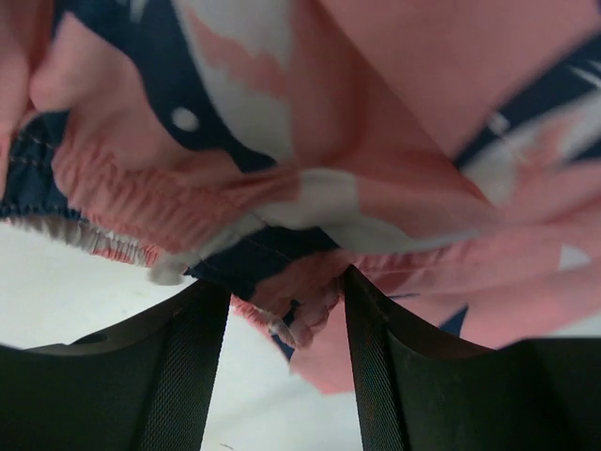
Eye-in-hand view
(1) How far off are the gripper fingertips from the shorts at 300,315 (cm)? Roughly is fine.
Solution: 2 cm
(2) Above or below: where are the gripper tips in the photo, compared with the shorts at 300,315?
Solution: above
